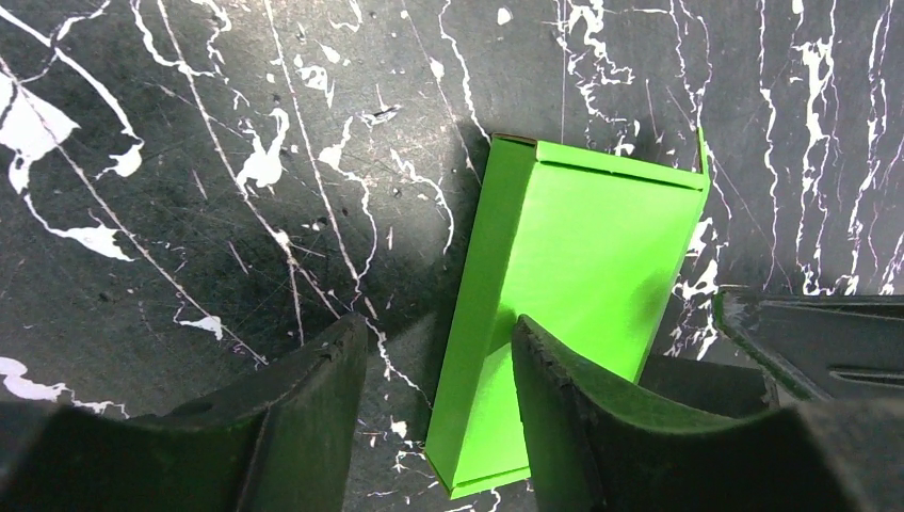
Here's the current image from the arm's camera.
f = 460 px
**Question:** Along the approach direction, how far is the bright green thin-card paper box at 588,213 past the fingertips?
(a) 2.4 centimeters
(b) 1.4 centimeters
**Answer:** a

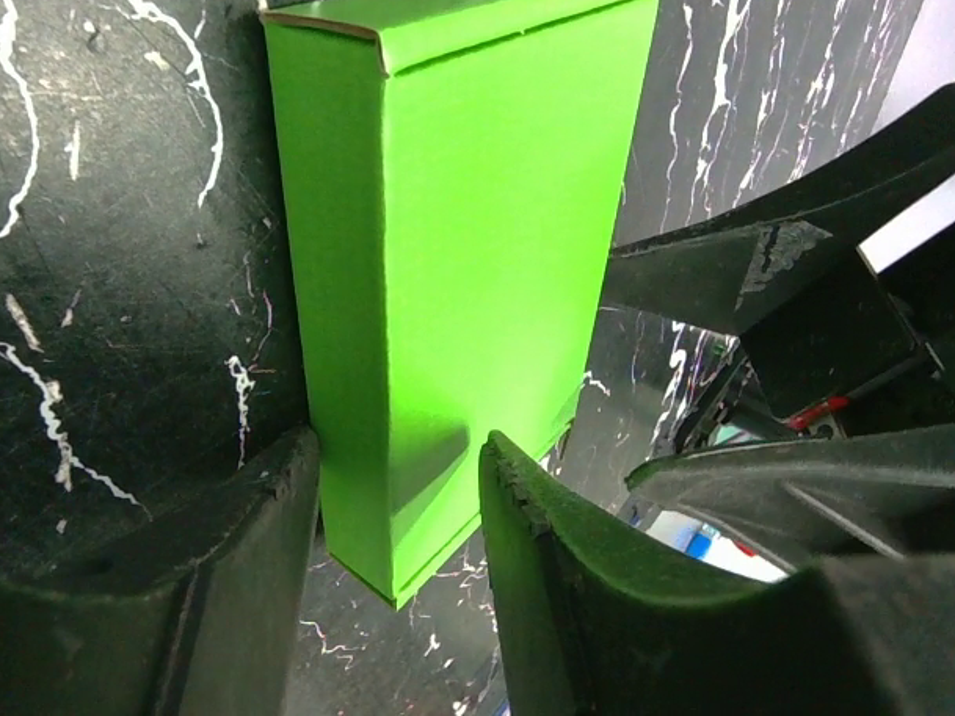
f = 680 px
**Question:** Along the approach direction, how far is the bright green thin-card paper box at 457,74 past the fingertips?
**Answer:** 1.2 centimeters

